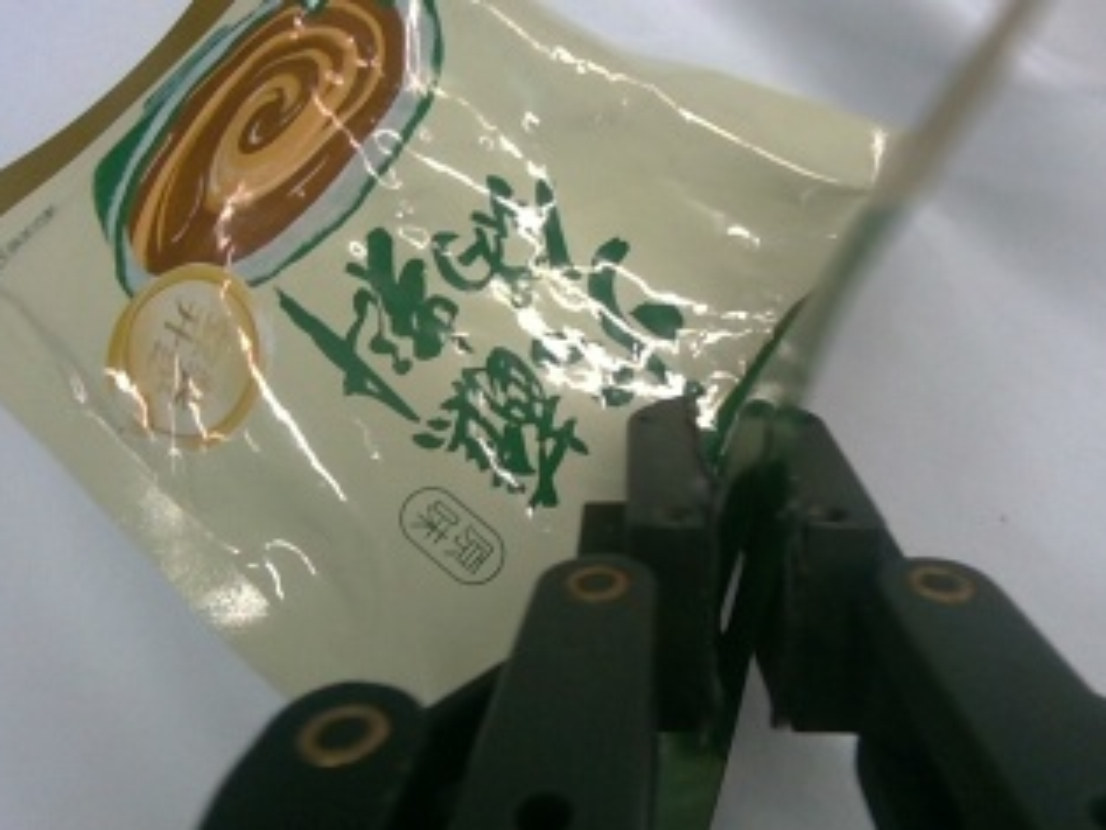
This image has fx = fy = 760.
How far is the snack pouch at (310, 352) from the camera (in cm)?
12.6
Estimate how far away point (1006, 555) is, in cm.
11.6
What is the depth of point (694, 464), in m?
0.085
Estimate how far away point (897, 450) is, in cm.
12.1
